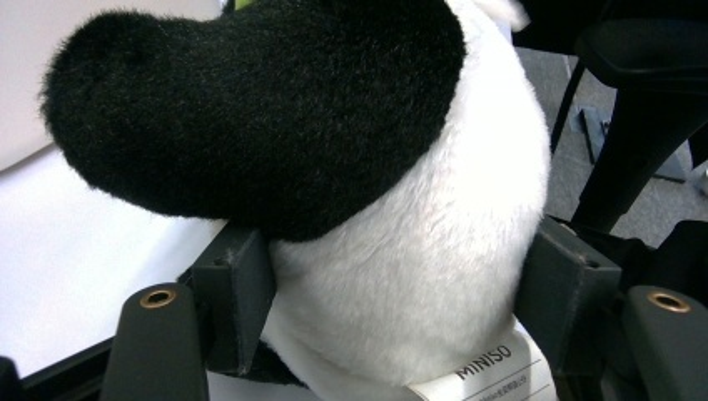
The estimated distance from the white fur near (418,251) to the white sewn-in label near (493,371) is 3.4 cm.
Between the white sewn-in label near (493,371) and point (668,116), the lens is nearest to the white sewn-in label near (493,371).
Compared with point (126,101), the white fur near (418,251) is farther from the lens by 2.0 cm.
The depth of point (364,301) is 9.8 cm.
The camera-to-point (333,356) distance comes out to 9.0 cm.
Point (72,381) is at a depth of 5.8 cm.
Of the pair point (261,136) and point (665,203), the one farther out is point (665,203).
